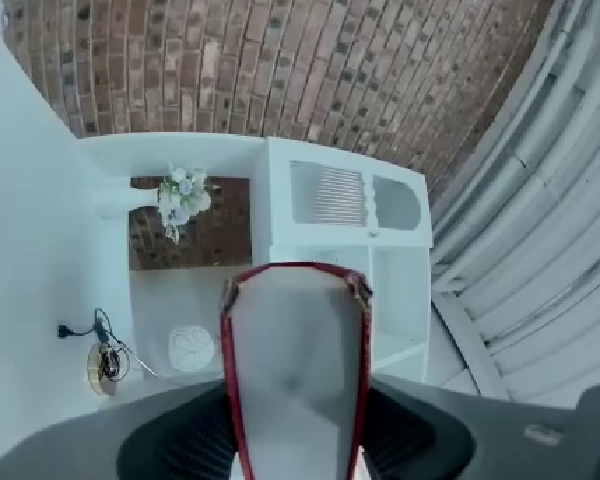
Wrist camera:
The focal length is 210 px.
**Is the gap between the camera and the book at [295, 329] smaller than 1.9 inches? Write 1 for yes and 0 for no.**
0

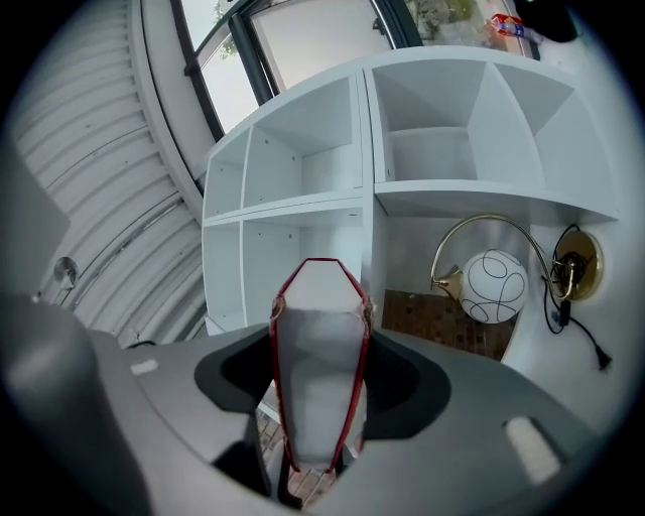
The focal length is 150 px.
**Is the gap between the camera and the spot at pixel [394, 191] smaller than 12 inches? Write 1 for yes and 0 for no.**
1

